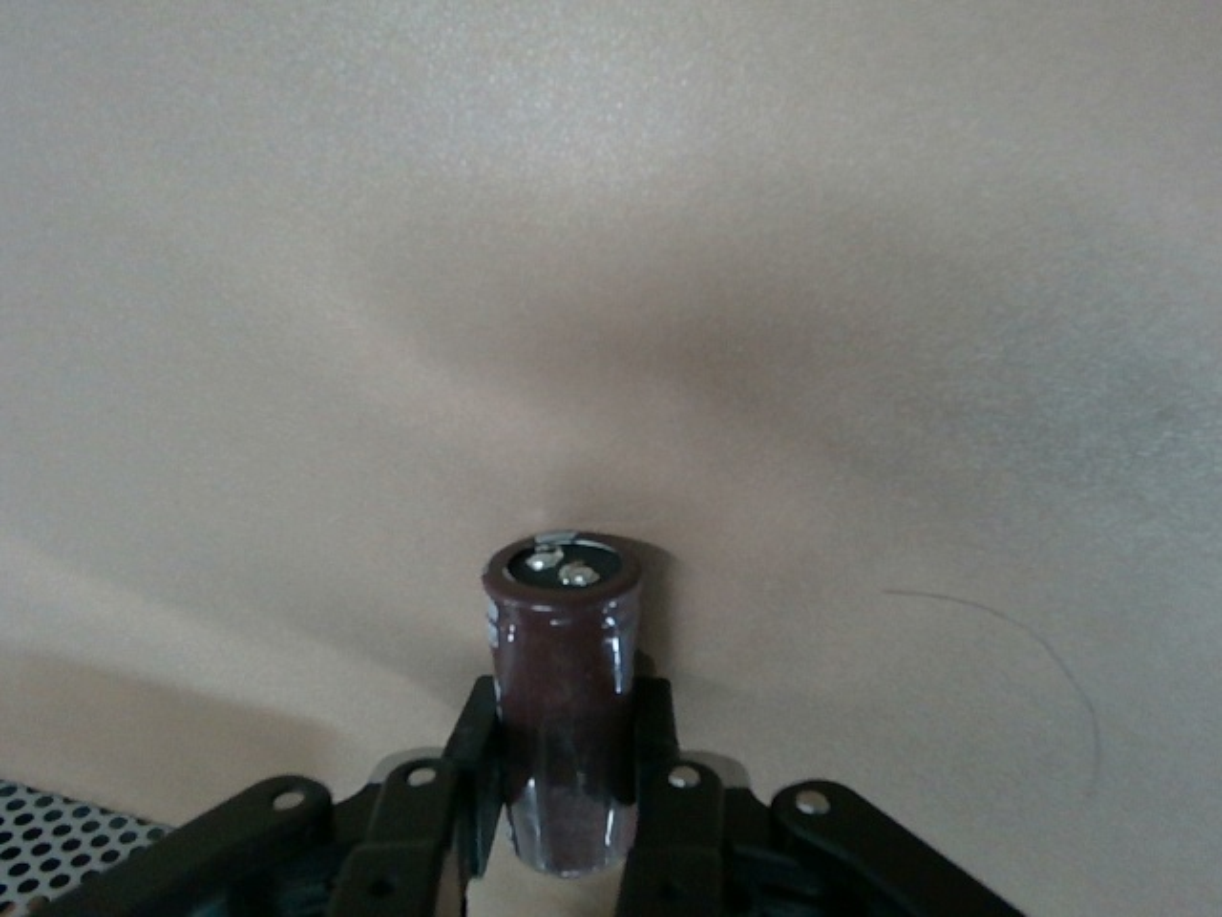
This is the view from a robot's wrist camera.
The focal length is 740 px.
The longest visible dimension of the capacitor @ x=562, y=698 is 7 centimetres.
